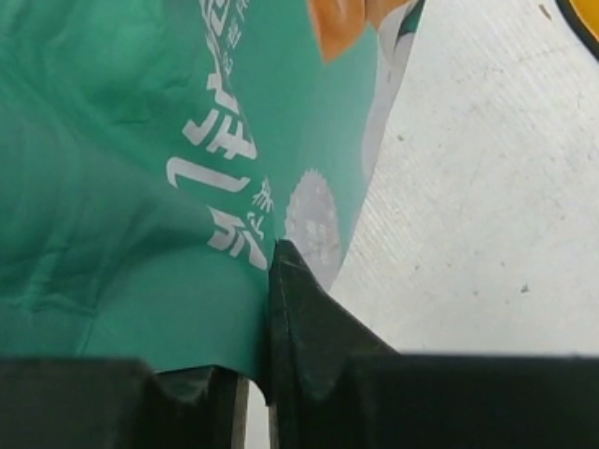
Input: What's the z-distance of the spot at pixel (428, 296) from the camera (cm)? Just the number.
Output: 41.1
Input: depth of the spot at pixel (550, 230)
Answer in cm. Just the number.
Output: 41.6
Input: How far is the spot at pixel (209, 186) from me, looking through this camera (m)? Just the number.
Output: 0.118
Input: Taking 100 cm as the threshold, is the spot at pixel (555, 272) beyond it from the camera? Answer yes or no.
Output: No.
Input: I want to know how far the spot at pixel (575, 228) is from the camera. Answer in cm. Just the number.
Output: 41.6
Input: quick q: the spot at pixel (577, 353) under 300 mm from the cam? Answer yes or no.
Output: No.
